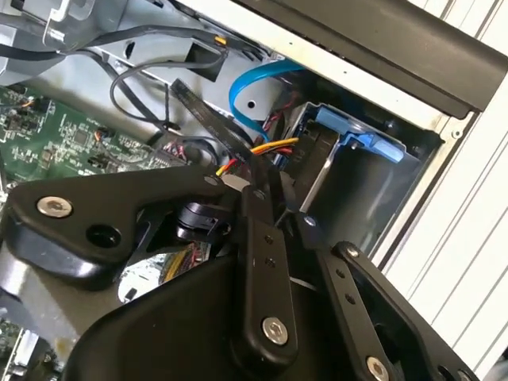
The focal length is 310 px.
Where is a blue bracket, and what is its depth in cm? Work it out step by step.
Location: (371, 142)
Edges: (316, 118), (402, 157)
Span in pixels = sqrt((402 - 316)^2 + (157 - 118)^2) = 94 px
Real span: about 4.9 cm
Distance = focal length * real span / span in pixels = 310 * 4.9 / 94 = 16.2 cm
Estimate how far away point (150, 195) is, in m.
0.09
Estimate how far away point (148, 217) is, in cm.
9.1
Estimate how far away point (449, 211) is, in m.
0.34
